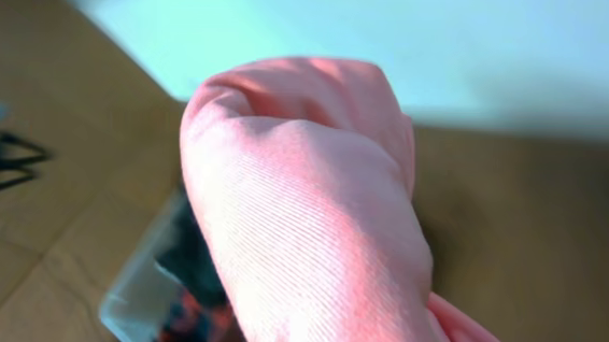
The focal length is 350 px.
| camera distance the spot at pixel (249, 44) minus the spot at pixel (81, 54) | -0.300 m |
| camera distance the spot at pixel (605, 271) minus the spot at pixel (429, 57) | -0.140 m |
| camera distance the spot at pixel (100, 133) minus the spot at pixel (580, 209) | 0.642 m |
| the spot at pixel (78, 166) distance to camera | 1.019 m |
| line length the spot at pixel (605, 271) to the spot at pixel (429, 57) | 0.334 m |
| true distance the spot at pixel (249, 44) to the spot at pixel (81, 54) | 0.619 m |
